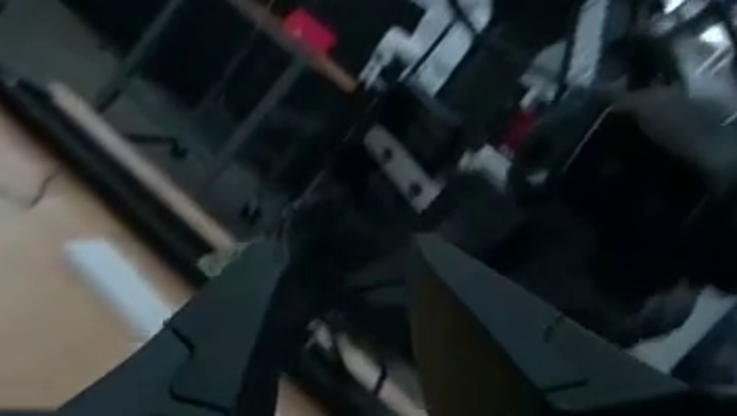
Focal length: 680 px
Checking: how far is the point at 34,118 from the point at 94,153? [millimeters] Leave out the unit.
62

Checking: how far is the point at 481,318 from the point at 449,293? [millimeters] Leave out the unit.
8

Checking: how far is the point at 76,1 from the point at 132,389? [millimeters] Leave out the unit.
4771

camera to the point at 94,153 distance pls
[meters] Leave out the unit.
0.596

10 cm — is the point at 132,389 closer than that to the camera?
yes

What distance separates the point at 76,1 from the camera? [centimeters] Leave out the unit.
420.1

